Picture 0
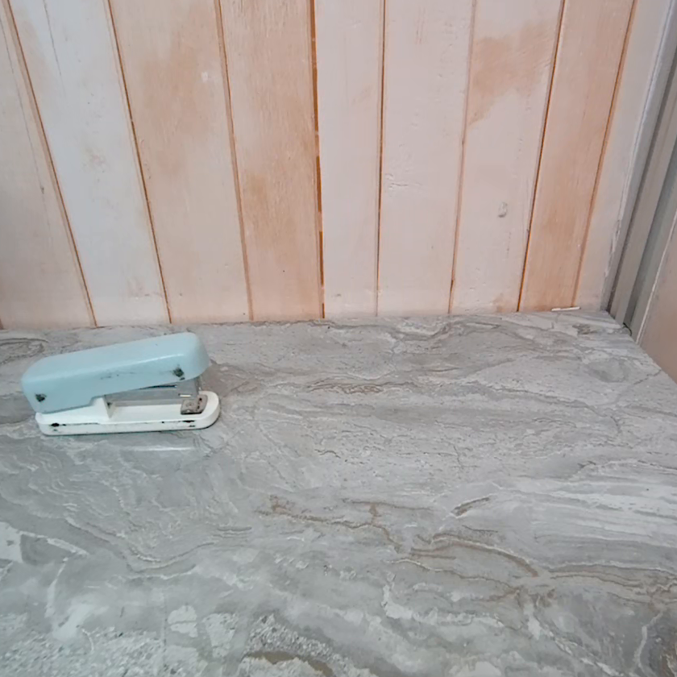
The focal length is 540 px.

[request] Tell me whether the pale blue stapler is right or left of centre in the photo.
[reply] left
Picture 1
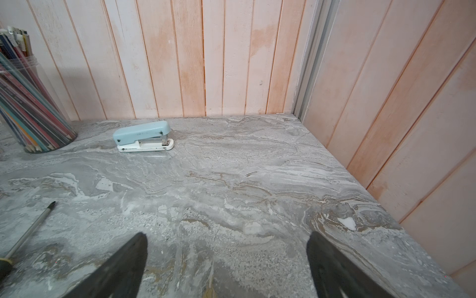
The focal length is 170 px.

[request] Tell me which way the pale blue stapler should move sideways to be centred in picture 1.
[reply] right
